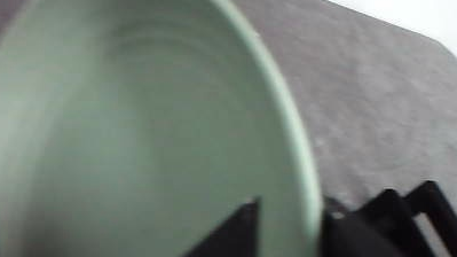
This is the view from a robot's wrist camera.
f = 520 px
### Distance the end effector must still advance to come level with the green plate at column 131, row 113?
7.8 cm from the fingertips.

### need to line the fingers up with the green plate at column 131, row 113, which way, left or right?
It's left for the green plate at column 131, row 113.

